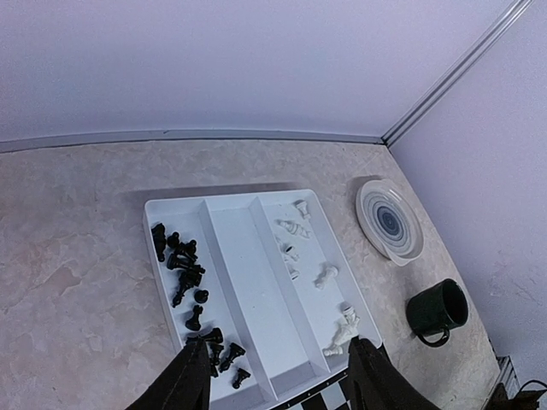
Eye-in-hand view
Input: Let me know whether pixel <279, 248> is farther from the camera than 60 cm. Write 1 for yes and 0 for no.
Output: 0
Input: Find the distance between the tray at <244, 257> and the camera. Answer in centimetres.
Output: 39.7 cm
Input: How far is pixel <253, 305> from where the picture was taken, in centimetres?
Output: 36.5 cm
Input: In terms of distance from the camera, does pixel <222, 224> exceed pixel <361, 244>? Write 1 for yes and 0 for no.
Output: 0
